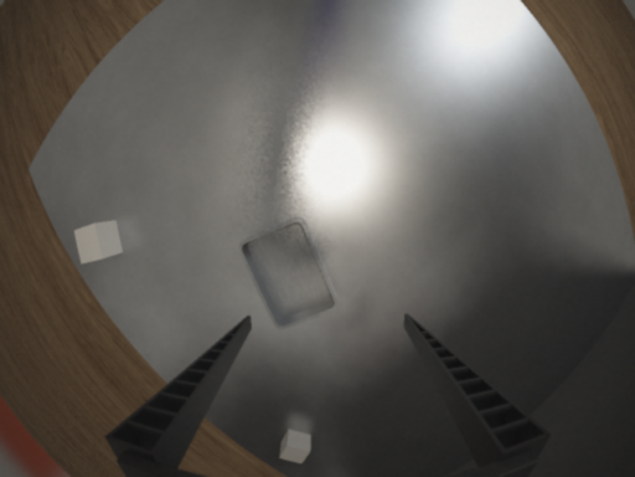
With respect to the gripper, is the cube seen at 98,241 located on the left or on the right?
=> left
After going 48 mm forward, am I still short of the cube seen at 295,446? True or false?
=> True.
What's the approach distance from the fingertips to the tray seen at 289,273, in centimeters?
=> 12.7
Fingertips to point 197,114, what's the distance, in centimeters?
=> 26.4
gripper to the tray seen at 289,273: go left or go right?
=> left
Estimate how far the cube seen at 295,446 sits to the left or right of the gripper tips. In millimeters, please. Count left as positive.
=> 39
